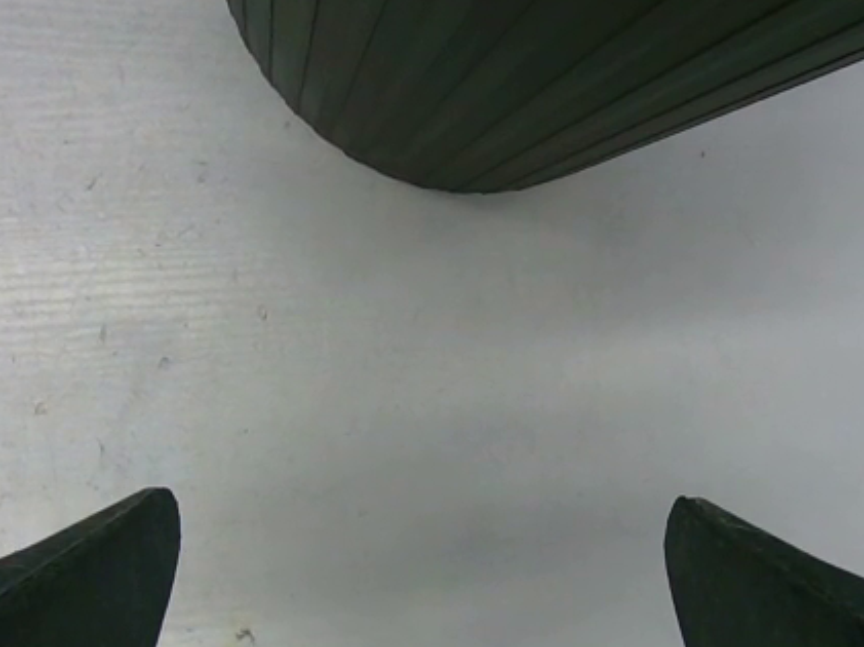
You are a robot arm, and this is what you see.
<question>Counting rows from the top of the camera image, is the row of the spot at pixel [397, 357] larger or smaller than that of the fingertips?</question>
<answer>smaller</answer>
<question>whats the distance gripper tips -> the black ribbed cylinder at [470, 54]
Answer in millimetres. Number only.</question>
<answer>97</answer>
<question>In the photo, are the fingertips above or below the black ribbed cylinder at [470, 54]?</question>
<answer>below</answer>
